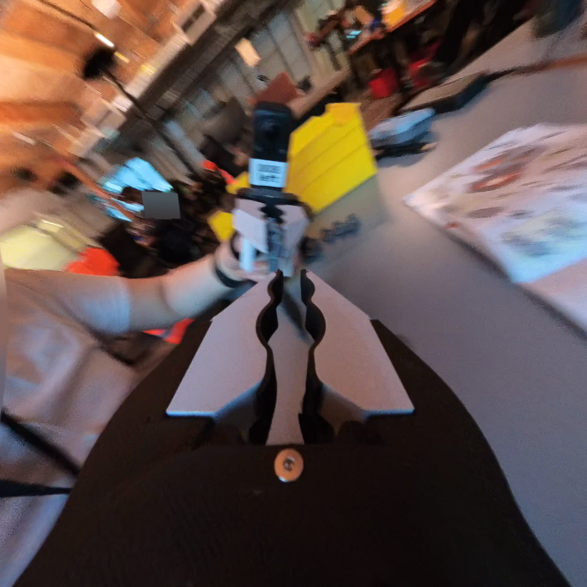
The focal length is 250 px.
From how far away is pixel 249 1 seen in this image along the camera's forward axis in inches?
178.45

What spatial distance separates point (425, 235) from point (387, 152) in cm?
25.1

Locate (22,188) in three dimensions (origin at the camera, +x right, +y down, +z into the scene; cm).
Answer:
(-536.1, -206.9, 486.6)

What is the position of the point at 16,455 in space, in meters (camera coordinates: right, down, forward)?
(-0.262, 0.154, 0.233)

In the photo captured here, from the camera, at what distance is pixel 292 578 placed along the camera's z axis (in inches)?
1.47

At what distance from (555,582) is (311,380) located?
0.176 ft

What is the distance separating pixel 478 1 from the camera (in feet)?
6.519

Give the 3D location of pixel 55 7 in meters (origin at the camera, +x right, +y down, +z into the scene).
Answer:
(-3.061, -3.687, 3.172)

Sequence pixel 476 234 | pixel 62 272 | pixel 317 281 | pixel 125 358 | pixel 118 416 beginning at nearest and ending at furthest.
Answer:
pixel 118 416 → pixel 317 281 → pixel 476 234 → pixel 62 272 → pixel 125 358

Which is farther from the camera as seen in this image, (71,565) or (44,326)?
(44,326)

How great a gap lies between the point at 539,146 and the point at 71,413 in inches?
22.12

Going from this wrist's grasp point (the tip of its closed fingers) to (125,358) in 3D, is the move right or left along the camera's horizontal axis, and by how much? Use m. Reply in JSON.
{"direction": "left", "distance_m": 1.682}

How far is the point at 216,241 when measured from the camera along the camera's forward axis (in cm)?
359.3

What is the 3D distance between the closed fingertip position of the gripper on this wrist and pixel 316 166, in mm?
296

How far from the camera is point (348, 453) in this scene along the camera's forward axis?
5.2cm

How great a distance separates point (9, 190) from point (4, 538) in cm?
719.5

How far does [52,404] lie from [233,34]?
6.896 meters

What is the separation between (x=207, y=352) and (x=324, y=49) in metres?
6.803

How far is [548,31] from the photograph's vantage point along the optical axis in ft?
1.180

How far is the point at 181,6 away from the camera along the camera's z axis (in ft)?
15.112

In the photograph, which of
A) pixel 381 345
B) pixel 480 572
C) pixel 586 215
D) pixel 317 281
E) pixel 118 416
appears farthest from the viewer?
pixel 586 215

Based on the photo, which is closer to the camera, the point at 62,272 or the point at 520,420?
the point at 520,420

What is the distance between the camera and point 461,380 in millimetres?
147

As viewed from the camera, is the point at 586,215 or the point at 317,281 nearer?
the point at 317,281

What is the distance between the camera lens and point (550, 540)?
9.5 centimetres

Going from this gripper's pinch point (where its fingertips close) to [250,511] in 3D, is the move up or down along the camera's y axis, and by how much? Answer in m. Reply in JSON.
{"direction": "down", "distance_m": 0.052}

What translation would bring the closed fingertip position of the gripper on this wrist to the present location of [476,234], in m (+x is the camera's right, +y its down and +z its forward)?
(0.144, -0.033, 0.039)
